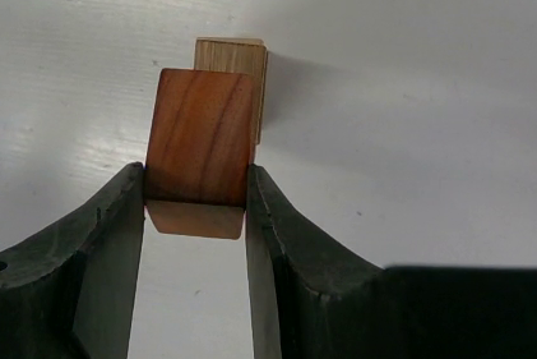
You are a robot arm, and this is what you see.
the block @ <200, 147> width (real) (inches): 1.2
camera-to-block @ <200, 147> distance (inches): 5.8
